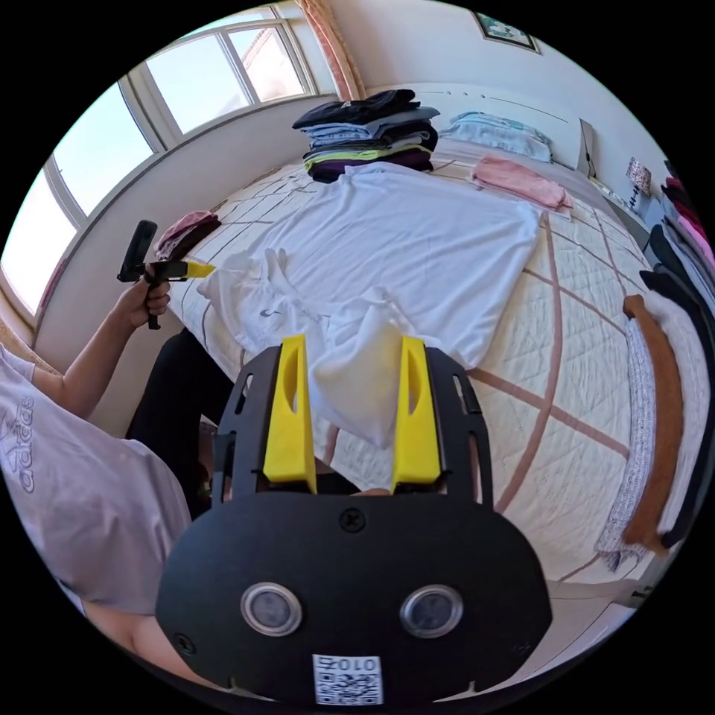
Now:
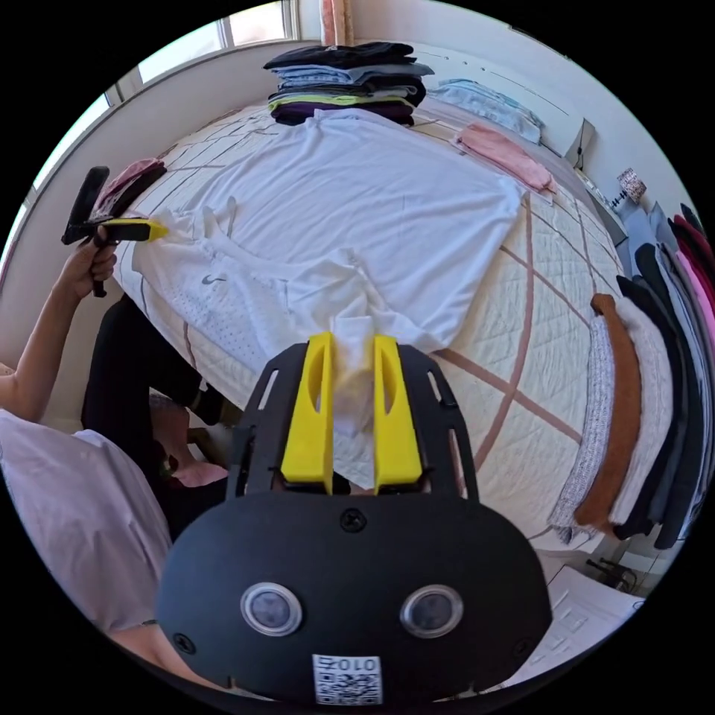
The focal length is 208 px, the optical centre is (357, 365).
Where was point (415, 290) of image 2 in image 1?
[443, 317]
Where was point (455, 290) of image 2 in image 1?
[480, 313]
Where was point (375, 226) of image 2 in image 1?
[405, 266]
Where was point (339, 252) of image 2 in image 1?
[373, 290]
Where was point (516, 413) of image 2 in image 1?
[554, 430]
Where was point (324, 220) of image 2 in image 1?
[361, 264]
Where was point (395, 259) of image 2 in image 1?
[424, 293]
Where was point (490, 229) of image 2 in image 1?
[511, 254]
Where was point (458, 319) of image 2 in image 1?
[484, 339]
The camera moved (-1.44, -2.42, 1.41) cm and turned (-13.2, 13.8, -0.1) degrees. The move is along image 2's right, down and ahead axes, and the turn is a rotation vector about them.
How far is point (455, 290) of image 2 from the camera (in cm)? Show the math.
In image 1: (480, 313)
Lens distortion: too large to triangulate
Depth: about 18.0 cm
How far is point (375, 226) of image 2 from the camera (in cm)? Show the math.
In image 1: (405, 266)
Lens distortion: too large to triangulate
Depth: about 20.0 cm
